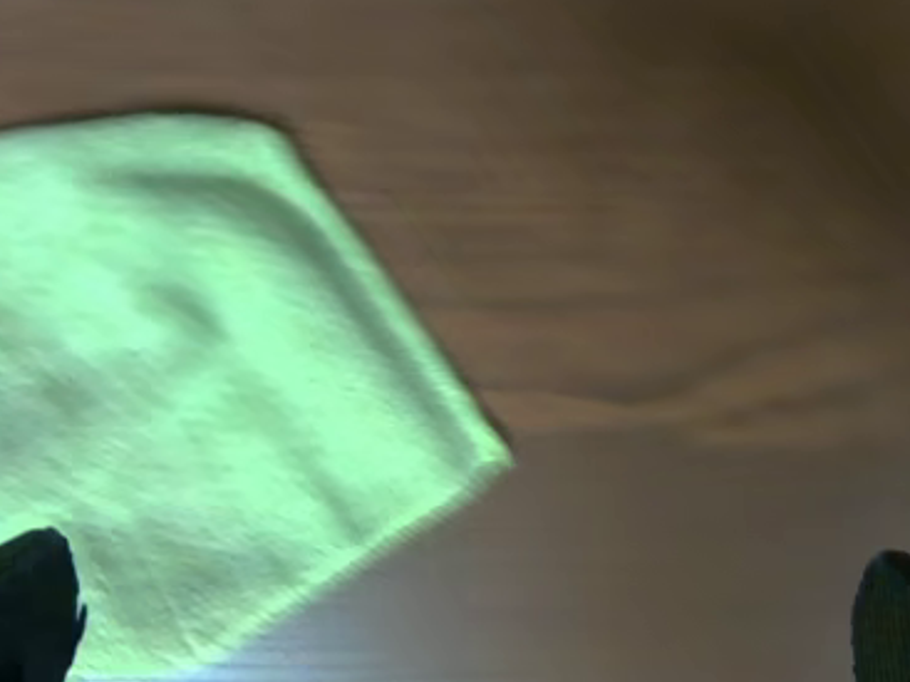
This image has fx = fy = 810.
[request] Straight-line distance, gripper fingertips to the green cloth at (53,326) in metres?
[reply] ~0.233 m
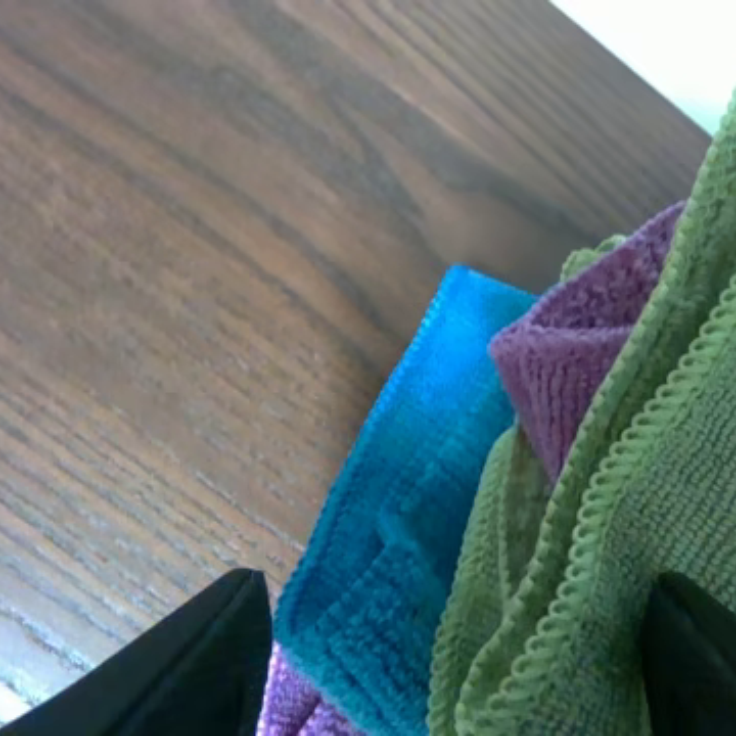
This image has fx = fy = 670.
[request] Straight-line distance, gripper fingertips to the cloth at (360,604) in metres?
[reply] ~0.030 m
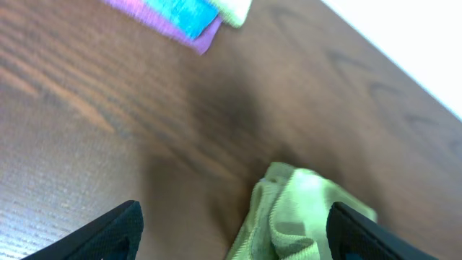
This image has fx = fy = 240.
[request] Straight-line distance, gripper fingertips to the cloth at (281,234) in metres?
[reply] ~0.117 m
